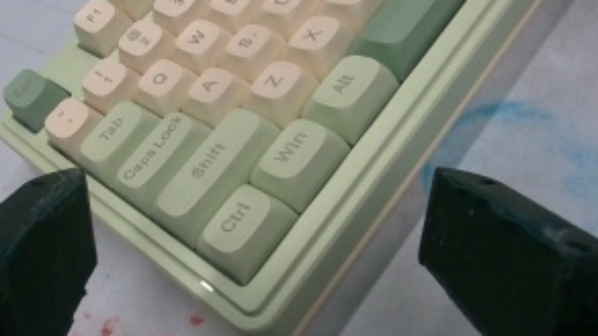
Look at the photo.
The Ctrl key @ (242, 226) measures 2.2 cm across.
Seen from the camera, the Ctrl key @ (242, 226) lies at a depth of 10.9 cm.
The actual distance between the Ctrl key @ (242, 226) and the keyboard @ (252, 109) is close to 4.0 cm.
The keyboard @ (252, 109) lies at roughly 12.9 cm from the camera.
